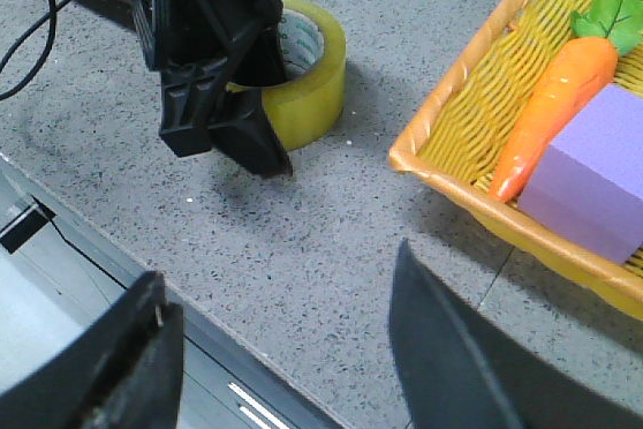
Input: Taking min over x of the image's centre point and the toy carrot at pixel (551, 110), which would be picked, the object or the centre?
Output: the centre
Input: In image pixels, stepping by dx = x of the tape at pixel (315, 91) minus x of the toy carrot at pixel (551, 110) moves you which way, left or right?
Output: left
